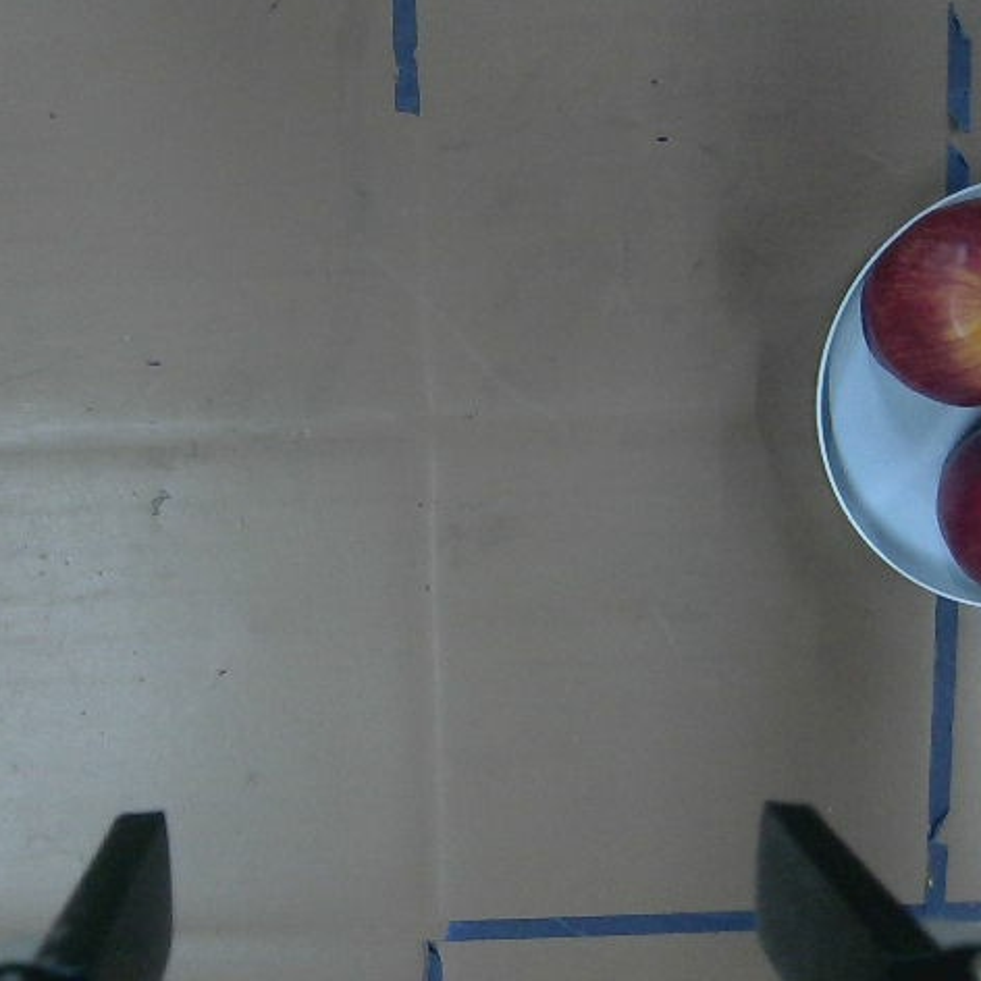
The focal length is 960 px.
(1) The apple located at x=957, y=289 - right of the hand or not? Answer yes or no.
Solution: Yes
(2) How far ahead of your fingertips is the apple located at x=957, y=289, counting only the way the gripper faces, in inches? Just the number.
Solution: 8.0
